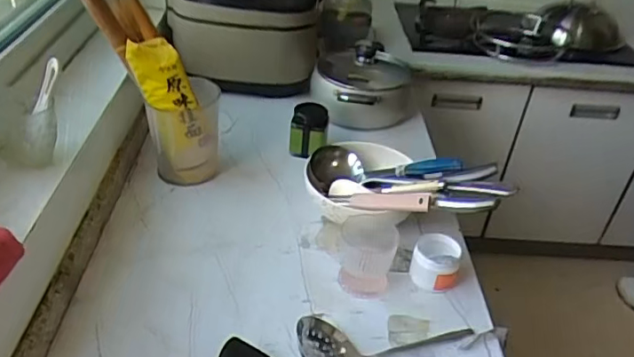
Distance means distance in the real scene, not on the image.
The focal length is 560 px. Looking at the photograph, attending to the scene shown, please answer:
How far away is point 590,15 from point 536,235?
71.1cm

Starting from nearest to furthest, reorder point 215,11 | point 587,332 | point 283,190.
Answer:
1. point 283,190
2. point 215,11
3. point 587,332

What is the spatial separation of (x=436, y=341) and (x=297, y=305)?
197mm

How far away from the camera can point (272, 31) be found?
142.2 cm

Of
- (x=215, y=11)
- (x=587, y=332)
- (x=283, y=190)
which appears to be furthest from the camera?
(x=587, y=332)

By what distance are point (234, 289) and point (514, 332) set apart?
4.006ft

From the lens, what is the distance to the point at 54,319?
72.4cm

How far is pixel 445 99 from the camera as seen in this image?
5.375ft

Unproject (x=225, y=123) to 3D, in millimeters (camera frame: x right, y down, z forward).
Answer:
(-206, -124, 1260)

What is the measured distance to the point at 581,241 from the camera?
1896mm

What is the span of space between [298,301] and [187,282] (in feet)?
0.544

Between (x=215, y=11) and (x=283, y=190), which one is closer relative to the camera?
(x=283, y=190)

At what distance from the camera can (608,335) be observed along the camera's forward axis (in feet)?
5.703

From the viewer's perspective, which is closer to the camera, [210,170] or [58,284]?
[58,284]

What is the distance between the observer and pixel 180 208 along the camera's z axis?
0.939 meters

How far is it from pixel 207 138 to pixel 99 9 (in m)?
0.268

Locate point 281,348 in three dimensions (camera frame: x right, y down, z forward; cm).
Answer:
(-4.7, 22.4, 73.2)

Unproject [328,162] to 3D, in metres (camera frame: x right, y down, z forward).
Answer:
(0.021, -0.027, 0.973)

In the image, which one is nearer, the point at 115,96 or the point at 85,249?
the point at 85,249

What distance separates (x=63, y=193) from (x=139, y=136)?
0.187m

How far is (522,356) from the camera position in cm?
169.0

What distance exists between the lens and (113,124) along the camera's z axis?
1.047m

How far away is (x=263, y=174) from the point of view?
3.493ft
